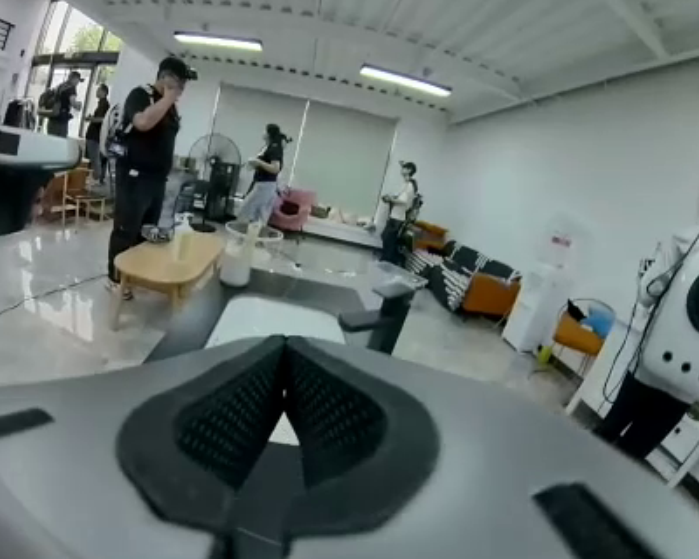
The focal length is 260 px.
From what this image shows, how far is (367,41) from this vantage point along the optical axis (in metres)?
2.15

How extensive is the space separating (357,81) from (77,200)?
4587 millimetres

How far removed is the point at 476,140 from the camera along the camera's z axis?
3.71m

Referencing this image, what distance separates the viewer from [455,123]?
418.3cm

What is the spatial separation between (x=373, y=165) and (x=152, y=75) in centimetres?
468.6

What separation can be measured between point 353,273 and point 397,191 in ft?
6.83

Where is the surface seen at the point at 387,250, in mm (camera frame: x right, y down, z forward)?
(570, -421, 4034)

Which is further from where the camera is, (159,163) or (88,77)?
(88,77)

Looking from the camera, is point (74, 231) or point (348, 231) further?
point (348, 231)

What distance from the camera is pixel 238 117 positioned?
3.89 m

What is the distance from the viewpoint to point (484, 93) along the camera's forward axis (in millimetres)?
3143

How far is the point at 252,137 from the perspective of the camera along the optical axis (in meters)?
4.07

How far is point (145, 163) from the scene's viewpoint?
125.3 centimetres

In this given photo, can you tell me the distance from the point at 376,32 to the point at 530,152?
91.13 inches

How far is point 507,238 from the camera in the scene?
320.2 centimetres

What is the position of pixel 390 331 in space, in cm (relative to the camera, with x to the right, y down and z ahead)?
(8.3, 10.4, 55.1)

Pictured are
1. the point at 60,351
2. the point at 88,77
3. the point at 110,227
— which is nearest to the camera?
the point at 60,351

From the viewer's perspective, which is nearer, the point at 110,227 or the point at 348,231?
the point at 110,227

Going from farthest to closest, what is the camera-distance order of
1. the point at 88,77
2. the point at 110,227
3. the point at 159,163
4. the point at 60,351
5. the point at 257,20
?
the point at 88,77 > the point at 110,227 > the point at 257,20 > the point at 159,163 > the point at 60,351

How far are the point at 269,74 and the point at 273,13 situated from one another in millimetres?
2005

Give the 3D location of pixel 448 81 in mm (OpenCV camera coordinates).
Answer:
(1542, -2647, 3037)

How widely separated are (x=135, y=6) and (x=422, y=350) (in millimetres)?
4953

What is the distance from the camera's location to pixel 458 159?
4.13 meters
